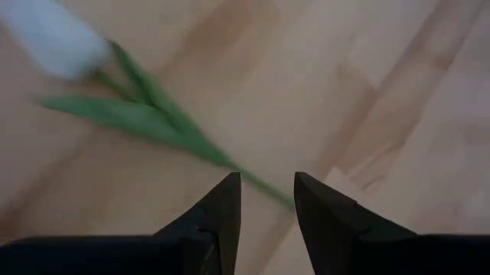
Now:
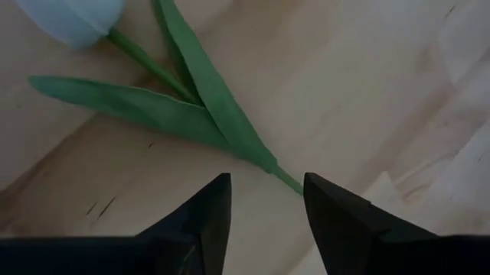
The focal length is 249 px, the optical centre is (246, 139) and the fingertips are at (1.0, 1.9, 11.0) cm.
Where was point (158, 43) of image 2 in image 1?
[124, 81]
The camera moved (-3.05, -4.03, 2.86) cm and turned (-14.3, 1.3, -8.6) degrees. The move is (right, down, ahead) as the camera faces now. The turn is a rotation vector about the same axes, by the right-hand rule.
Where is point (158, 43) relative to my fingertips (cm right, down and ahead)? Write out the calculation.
Match in image 1: (124, 81)
Lens distortion: small
With the camera's turn undone = (124, 81) rotated by (14.3, -1.3, 8.6) degrees = (120, -12)
Parallax in y = -12 - 43 = -55 px
Pixels from centre = -12 - 139 = -151 px
Depth = (focal length · move down - pixels from centre · move ahead) / parallax = (249 · (-4.03) - (-151) · 2.86) / (-55) = (-1003.47 - (-431.86)) / (-55) = -571.61 / (-55) = 10.4 cm
Right of the camera = (x - centre x) · depth / focal length = (158 - 246) · 10.4 / 249 = -3.7 cm
Down from the camera = (y - centre y) · depth / focal length = (43 - 139) · 10.4 / 249 = -4.0 cm
From the fingertips = (right, down, depth) - fingertips = (-3.7, -4.0, 10.4) - (1.0, 1.9, 11.0) = (-4.7, -5.9, -0.6) cm
Between the fingers? no
